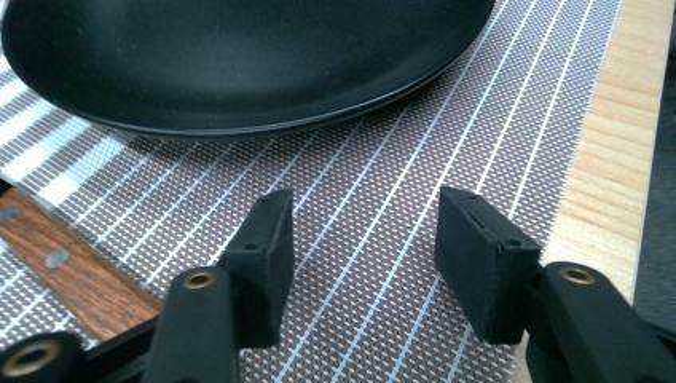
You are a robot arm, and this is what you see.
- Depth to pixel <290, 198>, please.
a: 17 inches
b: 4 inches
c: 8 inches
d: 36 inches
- b
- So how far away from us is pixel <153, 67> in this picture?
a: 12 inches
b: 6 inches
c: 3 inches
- b
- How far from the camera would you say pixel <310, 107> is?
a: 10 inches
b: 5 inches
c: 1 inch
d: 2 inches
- b
